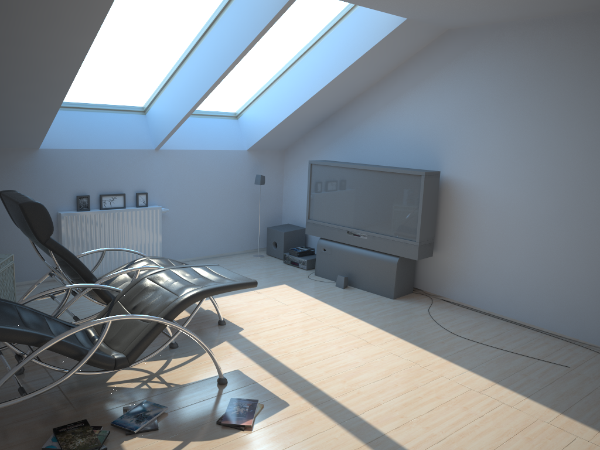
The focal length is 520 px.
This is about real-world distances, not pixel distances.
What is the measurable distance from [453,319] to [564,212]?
147 centimetres

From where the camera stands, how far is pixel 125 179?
631 centimetres

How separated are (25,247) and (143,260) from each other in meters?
1.71

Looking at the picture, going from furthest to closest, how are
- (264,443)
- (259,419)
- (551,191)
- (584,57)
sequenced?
(551,191) > (584,57) > (259,419) > (264,443)

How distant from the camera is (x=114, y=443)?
3.01 meters

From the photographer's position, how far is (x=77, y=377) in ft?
12.3

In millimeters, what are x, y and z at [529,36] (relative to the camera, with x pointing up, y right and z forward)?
(1771, 2156, 4870)

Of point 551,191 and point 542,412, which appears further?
point 551,191

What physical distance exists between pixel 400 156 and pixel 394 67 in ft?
3.40

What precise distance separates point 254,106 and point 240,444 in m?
5.04

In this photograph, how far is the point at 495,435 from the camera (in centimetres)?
325

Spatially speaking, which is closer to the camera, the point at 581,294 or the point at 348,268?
the point at 581,294

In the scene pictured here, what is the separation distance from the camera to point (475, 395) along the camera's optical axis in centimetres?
373

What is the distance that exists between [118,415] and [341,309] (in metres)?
2.68

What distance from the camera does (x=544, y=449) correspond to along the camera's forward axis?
312cm

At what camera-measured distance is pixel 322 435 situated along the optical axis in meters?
3.17

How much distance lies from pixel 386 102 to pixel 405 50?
0.71 m

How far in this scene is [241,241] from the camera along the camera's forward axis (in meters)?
7.57

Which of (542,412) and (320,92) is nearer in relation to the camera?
(542,412)

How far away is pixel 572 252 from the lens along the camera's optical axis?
4.74m

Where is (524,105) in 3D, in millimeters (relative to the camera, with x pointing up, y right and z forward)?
(1146, 2143, 4969)

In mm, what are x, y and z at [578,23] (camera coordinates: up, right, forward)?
(1766, 2432, 4545)

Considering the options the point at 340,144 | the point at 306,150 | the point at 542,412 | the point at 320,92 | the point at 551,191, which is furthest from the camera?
the point at 306,150
